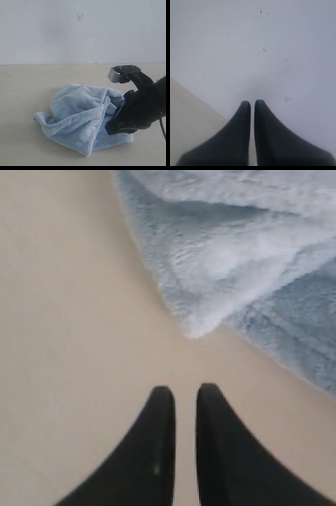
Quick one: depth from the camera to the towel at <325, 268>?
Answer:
8.6 in
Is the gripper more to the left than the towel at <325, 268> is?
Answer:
yes
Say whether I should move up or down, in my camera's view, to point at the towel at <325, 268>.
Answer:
up
